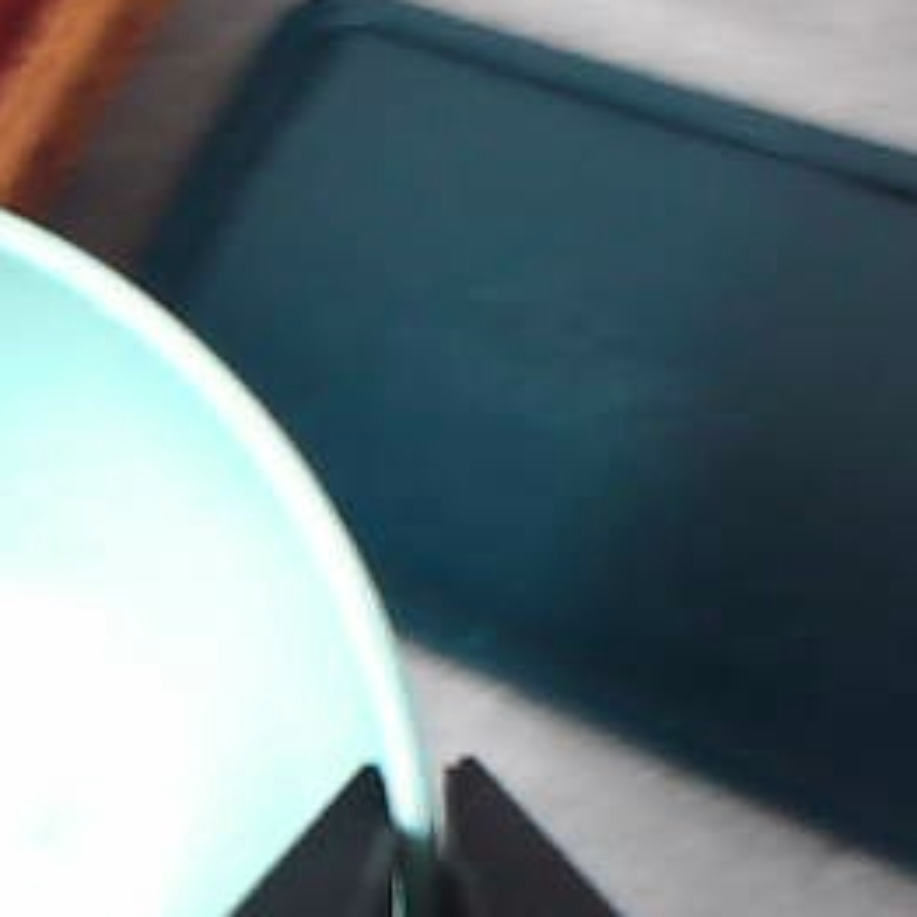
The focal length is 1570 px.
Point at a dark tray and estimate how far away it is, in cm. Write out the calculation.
Pixel: (771, 439)
Endpoints: (576, 710), (778, 120)
Size in the image = √((778 − 576)² + (710 − 120)²) = 624 px
True size ≈ 15.8 cm
Depth = focal length × true size ÷ size in the image = 1570 × 15.8 ÷ 624 = 39.8 cm
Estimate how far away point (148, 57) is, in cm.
45.5
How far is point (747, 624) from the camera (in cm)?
35.7
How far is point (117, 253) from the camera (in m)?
0.433
